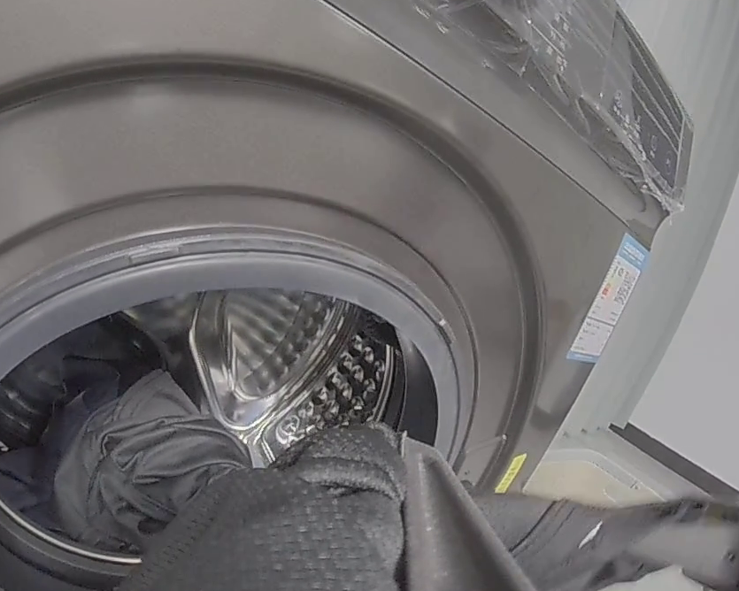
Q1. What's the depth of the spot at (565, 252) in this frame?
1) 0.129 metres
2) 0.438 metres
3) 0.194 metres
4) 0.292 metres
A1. 4

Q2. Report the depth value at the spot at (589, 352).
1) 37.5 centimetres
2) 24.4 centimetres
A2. 1

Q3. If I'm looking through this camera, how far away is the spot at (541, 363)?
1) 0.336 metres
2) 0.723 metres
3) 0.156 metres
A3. 1

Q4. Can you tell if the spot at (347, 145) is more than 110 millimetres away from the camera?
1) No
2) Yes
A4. 2

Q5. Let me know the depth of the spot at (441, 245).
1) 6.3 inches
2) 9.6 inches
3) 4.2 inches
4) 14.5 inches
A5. 2

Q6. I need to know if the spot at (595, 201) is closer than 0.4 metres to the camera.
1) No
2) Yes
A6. 2

